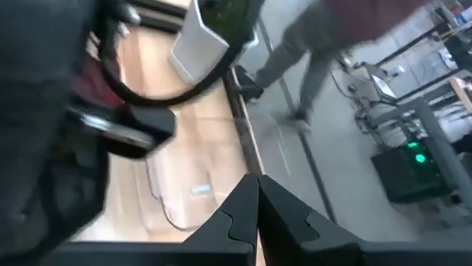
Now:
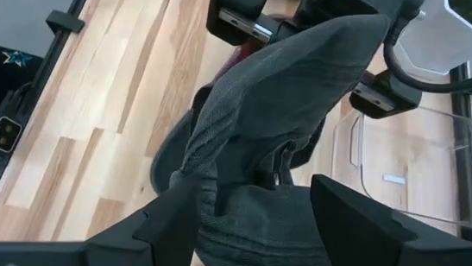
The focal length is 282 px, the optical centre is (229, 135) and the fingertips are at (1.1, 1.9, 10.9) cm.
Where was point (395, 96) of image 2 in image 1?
[147, 127]
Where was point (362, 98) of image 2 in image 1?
[112, 139]
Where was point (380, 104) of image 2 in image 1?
[134, 141]
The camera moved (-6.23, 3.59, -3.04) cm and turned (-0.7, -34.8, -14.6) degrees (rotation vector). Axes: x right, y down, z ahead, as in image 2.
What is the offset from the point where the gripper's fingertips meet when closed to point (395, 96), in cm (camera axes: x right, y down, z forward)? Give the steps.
In image 1: (147, 127)
Lens distortion: small
With the camera's turn undone = (147, 127) rotated by (0.7, 34.8, 14.6) degrees = (327, 125)
Disparity in x = 327 - 395 = -68 px
Pixels from centre = 327 - 229 = 98 px
Depth = (focal length × move right - pixels from centre × move ahead) / disparity = (282 × (-6.23) - 98 × (-3.04)) / (-68) = (-1756.86 - (-297.92)) / (-68) = -1458.94 / (-68) = 21.5 cm
Right of the camera = (x - centre x) × depth / focal length = (395 - 229) × 21.5 / 282 = 12.7 cm
Down from the camera = (y - centre y) × depth / focal length = (96 - 135) × 21.5 / 282 = -3.0 cm
Offset = (right, down, depth) - fingertips = (12.7, -3.0, 21.5) - (1.1, 1.9, 10.9) = (11.6, -4.9, 10.6) cm
Would closing now pinch that exact spot? no
